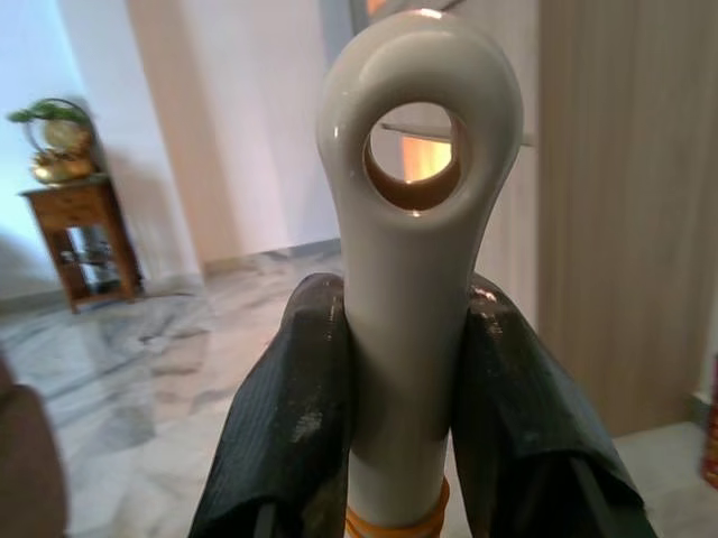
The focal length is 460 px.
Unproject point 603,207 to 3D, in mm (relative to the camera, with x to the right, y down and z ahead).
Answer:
(479, -120, 906)

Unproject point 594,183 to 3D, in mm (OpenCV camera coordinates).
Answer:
(452, -166, 889)

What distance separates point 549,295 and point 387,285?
0.96m

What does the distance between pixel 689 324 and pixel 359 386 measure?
1208mm

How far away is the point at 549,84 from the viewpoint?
82.9cm

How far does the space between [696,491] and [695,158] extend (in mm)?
680

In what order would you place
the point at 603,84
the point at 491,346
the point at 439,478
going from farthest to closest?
the point at 603,84 → the point at 439,478 → the point at 491,346

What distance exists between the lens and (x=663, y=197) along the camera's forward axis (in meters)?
0.92

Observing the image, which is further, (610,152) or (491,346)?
(610,152)

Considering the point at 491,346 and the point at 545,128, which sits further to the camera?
the point at 545,128

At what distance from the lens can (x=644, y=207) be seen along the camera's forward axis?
918 millimetres

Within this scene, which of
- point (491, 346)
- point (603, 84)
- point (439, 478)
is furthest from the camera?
point (603, 84)

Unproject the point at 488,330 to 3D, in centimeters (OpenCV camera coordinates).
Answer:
(2.0, 1.0, 7.1)

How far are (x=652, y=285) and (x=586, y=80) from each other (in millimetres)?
463

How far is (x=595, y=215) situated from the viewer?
90.9 cm

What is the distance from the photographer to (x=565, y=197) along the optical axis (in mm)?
890

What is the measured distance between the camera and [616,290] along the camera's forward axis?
0.97m

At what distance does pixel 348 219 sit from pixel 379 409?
34mm

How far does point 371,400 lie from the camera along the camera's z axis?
2.98 inches

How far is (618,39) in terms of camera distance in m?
0.83

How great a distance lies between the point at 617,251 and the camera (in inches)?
36.97

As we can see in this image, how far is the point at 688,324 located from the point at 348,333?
3.973 feet

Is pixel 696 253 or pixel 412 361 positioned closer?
pixel 412 361
